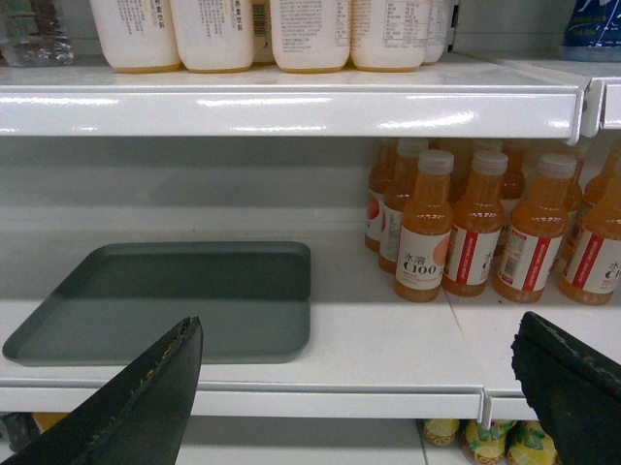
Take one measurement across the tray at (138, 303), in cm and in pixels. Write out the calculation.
Physical span ≈ 35.1 cm
Opposite edges: (41, 305), (309, 301)
Span in the image = √((309 − 41)² + (305 − 301)²) = 268 px
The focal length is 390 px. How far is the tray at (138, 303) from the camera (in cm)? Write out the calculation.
Depth = focal length × physical span ÷ span in the image = 390 × 35.1 ÷ 268 = 51.1 cm
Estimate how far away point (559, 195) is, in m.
0.46
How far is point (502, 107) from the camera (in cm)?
27.0
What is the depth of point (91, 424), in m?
0.06
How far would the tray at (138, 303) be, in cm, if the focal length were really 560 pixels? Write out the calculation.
Depth = focal length × physical span ÷ span in the image = 560 × 35.1 ÷ 268 = 73.3 cm
